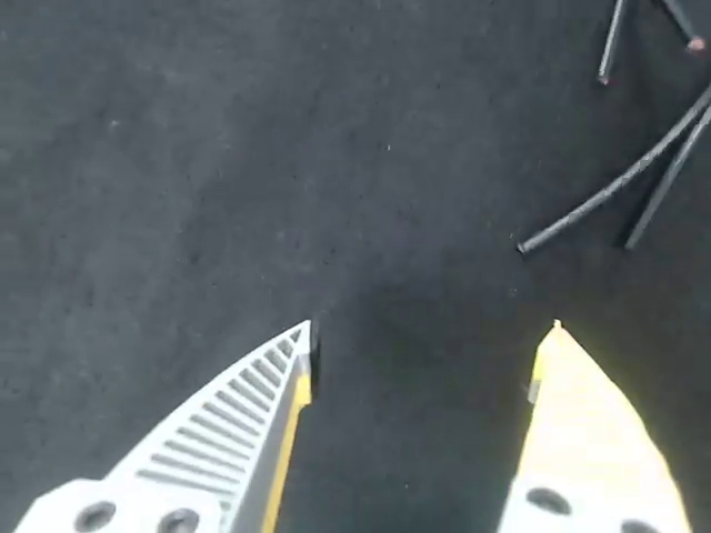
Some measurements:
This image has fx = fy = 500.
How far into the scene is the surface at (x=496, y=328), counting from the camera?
Approximately 15.8 centimeters.
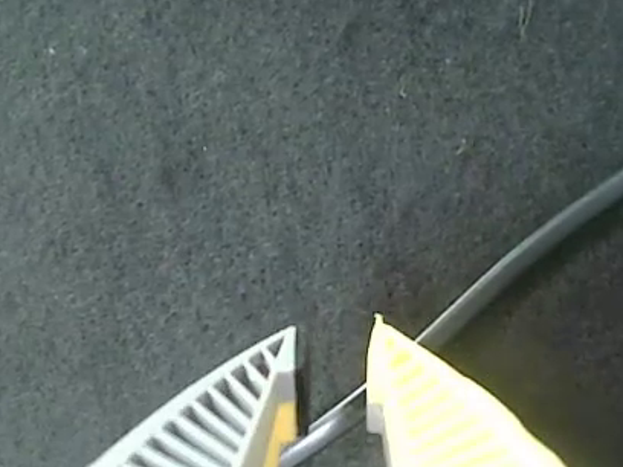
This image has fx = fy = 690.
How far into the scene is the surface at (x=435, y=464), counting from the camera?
Approximately 8.7 centimeters.
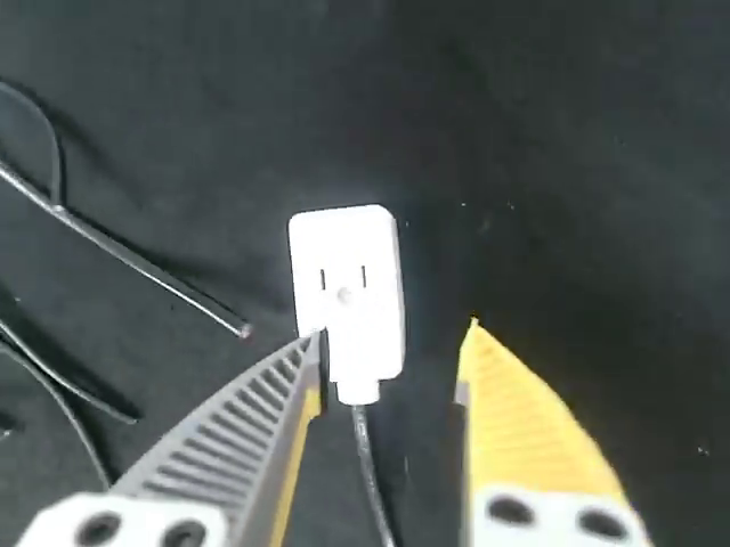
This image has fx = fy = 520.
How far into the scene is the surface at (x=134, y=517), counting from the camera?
Approximately 7.1 centimeters.
